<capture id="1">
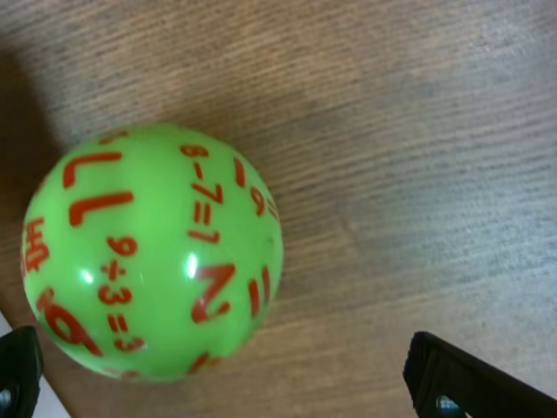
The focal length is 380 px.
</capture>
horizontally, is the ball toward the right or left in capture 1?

left

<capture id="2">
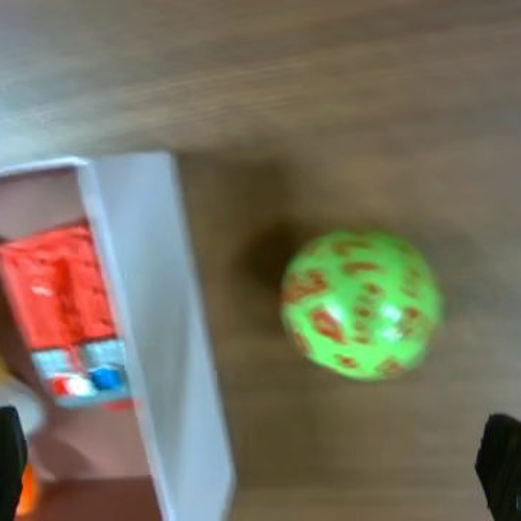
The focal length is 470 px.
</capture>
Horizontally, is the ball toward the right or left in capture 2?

right

